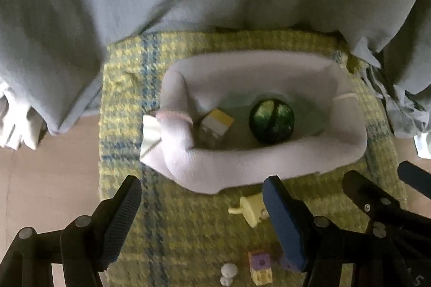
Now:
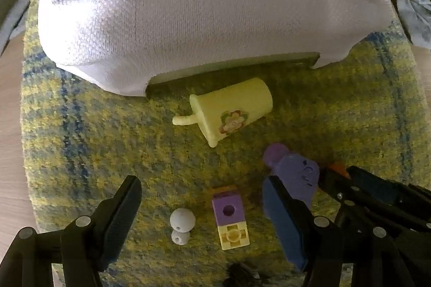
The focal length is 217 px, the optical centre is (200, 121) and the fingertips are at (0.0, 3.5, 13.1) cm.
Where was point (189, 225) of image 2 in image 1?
[233, 273]
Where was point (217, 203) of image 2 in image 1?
[254, 258]
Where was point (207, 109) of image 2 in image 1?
[253, 206]
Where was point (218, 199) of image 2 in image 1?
[255, 256]
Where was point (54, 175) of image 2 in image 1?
[132, 238]
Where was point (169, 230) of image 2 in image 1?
[218, 277]
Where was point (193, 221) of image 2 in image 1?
[236, 271]
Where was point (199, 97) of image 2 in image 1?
[247, 199]
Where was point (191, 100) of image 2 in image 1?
[242, 200]
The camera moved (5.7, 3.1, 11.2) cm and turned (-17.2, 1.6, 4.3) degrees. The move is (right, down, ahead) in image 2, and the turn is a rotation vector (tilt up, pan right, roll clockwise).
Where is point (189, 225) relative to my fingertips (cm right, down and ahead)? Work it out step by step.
Same point in image 1: (233, 273)
Lens distortion: too large to triangulate
Depth ≈ 15.9 cm
Right of the camera ≈ -0.9 cm
Down from the camera ≈ 8.3 cm
From the fingertips = (right, down, depth) - fingertips = (-0.9, 8.3, 15.9) - (0.0, 3.5, 13.1) = (-0.9, 4.8, 2.8) cm
Between the fingers? no
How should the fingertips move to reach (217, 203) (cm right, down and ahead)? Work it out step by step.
Same point in image 1: (254, 258)
Lens distortion: too large to triangulate
Depth ≈ 13.8 cm
Right of the camera ≈ 1.1 cm
Down from the camera ≈ 5.5 cm
From the fingertips = (right, down, depth) - fingertips = (1.1, 5.5, 13.8) - (0.0, 3.5, 13.1) = (1.1, 2.0, 0.7) cm
Between the fingers? no
